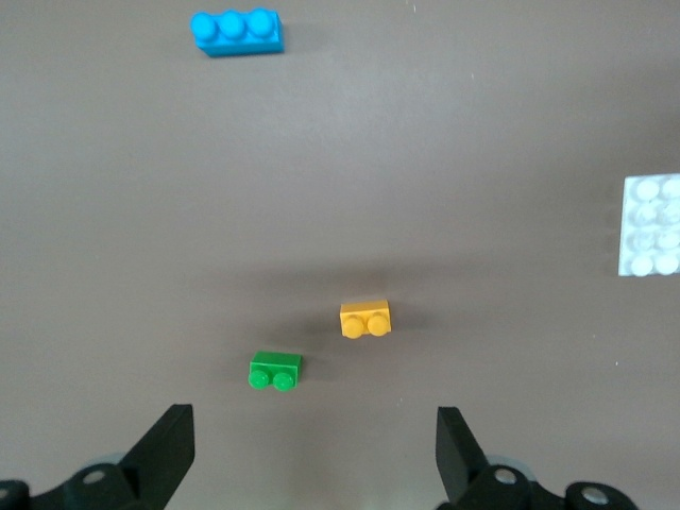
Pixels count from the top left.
My fingers vs the yellow block: how far apart, left to right? In inches, please. Number only. Count right as positive.
Answer: 1.4
How far left or right should I steer the arm to line up with the green brick? In inches, please. Number only. Count right as positive.
Answer: -3.0
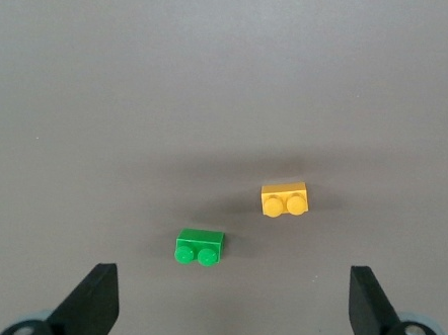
My fingers vs the green brick: how far apart, left to right? In inches, please. Number only. Positive means right.
Answer: -2.8
How far left or right should I steer the arm to line up with the yellow block? In inches, please. Number only. Count right as positive.
Answer: 1.8
